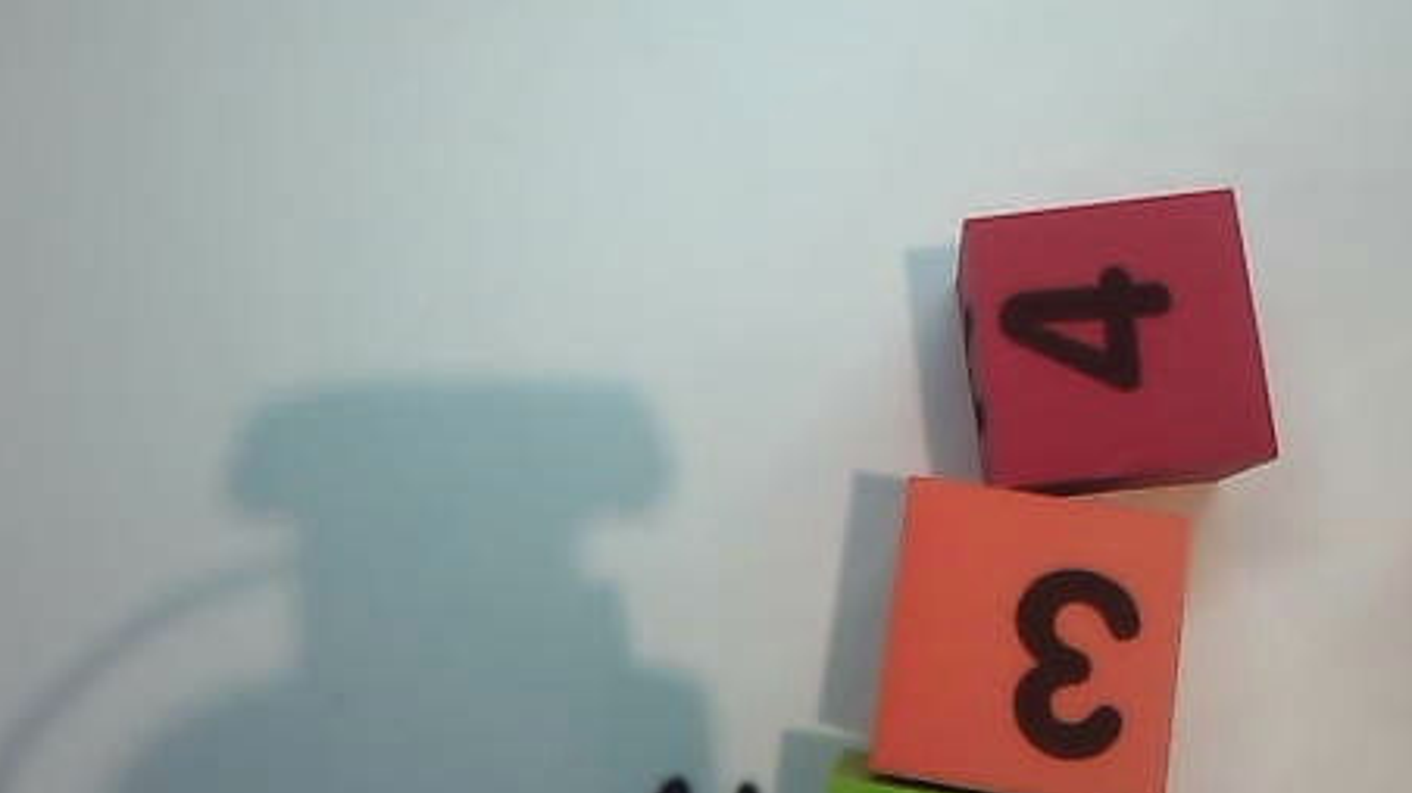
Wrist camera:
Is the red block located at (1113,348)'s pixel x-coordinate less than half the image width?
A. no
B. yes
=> A. no
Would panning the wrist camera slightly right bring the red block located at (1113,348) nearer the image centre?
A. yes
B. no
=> A. yes
